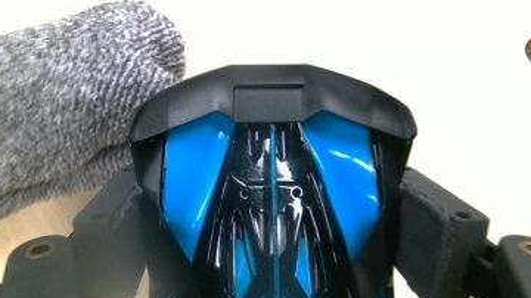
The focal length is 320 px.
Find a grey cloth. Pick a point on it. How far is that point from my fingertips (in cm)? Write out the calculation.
Where the fingertips would meet: at (259, 179), depth ≈ 11.2 cm
Grey cloth: at (36, 90), depth ≈ 10.0 cm
Forward = object depth - fingertip depth = 10.0 - 11.2 = -1.2 cm
Right of the fingertips ≈ -7.1 cm
Down from the fingertips ≈ -2.8 cm
Distance = sqrt(forward^2 + right^2 + down^2) = sqrt((-1.2)^2 + (-7.1)^2 + (-2.8)^2) = 7.7 cm
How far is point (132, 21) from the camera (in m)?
0.105
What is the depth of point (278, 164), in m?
0.077
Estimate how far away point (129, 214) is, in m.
0.069
